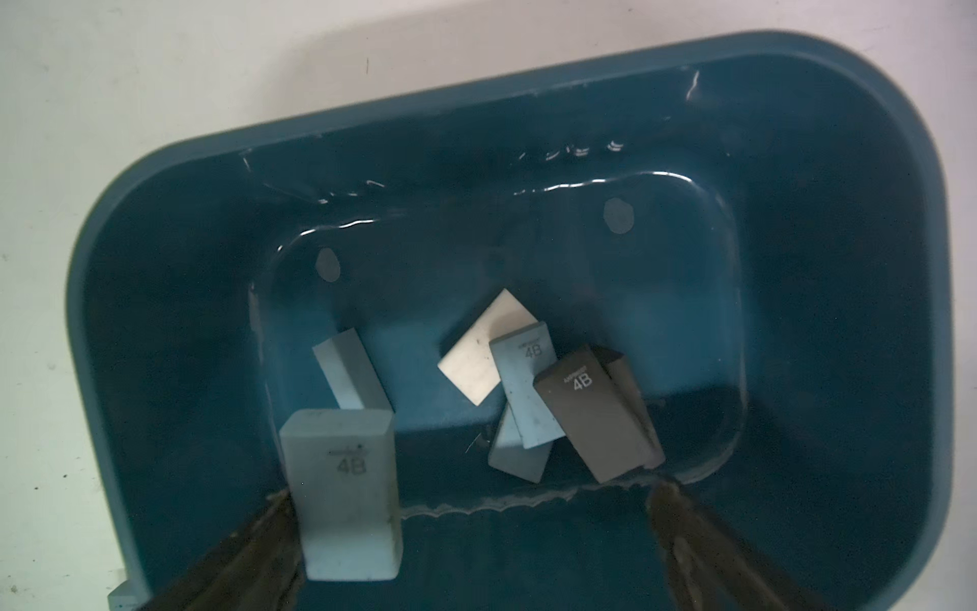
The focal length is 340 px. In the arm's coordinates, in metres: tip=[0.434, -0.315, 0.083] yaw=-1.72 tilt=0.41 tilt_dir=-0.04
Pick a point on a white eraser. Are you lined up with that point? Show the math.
White eraser: at (466, 363)
Spot straight below the gripper: (490, 405)
Offset right in the picture ~ -0.010 m
Offset up in the picture ~ 0.022 m
Picture right, in the arm's axes = (cos(yaw), sin(yaw)) = (cos(-1.72), sin(-1.72)) = (-0.149, -0.989)
Picture up, in the arm's axes = (-sin(yaw), cos(yaw)) = (0.989, -0.149)
Move = offset right * picture right + offset up * picture up = -0.010 * (-0.149, -0.989) + 0.022 * (0.989, -0.149) = (0.023, 0.007) m
Target = tip + move = (0.434, -0.315) + (0.023, 0.007) = (0.457, -0.308) m
Length of the move = sqrt(0.023**2 + 0.007**2) = 0.024 m
Lined up (within 0.02 m)? 0.024 >= 0.02, so no
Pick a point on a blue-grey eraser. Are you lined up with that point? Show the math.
Blue-grey eraser: at (524, 355)
Spot straight below the gripper: (490, 405)
Offset right in the picture ~ 0.014 m
Offset up in the picture ~ 0.027 m
Picture right, in the arm's axes = (cos(yaw), sin(yaw)) = (cos(-1.72), sin(-1.72)) = (-0.149, -0.989)
Picture up, in the arm's axes = (-sin(yaw), cos(yaw)) = (0.989, -0.149)
Move = offset right * picture right + offset up * picture up = 0.014 * (-0.149, -0.989) + 0.027 * (0.989, -0.149) = (0.025, -0.018) m
Target = tip + move = (0.434, -0.315) + (0.025, -0.018) = (0.459, -0.333) m
Length of the move = sqrt(0.025**2 + (-0.018)**2) = 0.031 m
Lined up (within 0.02 m)? 0.031 >= 0.02, so no
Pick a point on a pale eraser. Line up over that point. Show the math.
Pale eraser: at (524, 463)
Spot straight below the gripper: (490, 405)
Offset right in the picture ~ 0.015 m
Offset up in the picture ~ -0.022 m
Picture right, in the arm's axes = (cos(yaw), sin(yaw)) = (cos(-1.72), sin(-1.72)) = (-0.149, -0.989)
Picture up, in the arm's axes = (-sin(yaw), cos(yaw)) = (0.989, -0.149)
Move = offset right * picture right + offset up * picture up = 0.015 * (-0.149, -0.989) + (-0.022) * (0.989, -0.149) = (-0.024, -0.012) m
Target = tip + move = (0.434, -0.315) + (-0.024, -0.012) = (0.410, -0.327) m
Length of the move = sqrt((-0.024)**2 + (-0.012)**2) = 0.027 m
Lined up before moving (within 0.02 m)? 0.027 >= 0.02, so no
